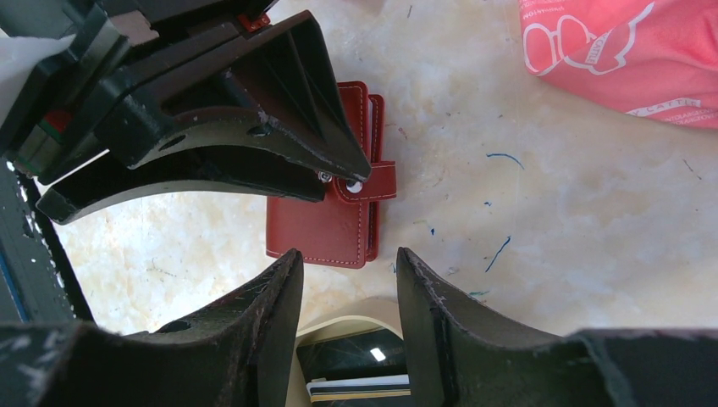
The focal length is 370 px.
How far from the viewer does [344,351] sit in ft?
0.756

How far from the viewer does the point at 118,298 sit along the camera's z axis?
0.315 metres

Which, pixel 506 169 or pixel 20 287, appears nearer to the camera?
pixel 506 169

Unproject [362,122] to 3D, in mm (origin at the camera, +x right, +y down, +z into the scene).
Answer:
(2, -46, 204)

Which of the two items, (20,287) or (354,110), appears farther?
(20,287)

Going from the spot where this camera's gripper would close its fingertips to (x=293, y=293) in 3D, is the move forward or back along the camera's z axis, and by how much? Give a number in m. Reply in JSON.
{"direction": "back", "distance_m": 0.028}

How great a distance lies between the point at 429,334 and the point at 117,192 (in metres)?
0.113

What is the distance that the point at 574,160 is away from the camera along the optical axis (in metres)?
0.194

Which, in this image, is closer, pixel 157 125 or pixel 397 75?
pixel 157 125

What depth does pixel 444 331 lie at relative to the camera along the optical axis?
0.242ft

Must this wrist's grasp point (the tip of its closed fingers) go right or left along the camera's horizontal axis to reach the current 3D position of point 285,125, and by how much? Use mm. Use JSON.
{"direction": "left", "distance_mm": 23}

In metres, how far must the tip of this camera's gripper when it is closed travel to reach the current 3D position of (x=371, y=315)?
0.063

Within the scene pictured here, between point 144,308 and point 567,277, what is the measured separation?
0.317 m

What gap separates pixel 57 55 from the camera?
0.082 meters

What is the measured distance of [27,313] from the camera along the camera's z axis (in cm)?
35.3

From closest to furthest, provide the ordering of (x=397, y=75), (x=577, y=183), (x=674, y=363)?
(x=674, y=363) < (x=577, y=183) < (x=397, y=75)

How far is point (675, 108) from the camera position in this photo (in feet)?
0.560

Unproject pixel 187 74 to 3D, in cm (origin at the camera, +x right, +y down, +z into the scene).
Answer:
(-4.5, -3.4, 9.5)

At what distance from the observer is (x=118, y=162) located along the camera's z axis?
0.419 feet

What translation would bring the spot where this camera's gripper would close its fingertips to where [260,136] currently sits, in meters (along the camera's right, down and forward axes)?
(-0.031, -0.045, -0.021)

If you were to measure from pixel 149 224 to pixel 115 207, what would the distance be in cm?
4.1

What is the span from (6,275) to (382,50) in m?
0.417

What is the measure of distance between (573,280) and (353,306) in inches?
4.95

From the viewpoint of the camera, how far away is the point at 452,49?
0.697ft

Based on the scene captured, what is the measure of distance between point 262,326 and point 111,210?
301 millimetres

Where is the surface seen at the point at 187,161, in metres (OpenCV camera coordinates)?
(-0.069, -0.018, 0.147)

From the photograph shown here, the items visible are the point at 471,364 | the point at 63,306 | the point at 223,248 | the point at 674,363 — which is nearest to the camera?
the point at 674,363
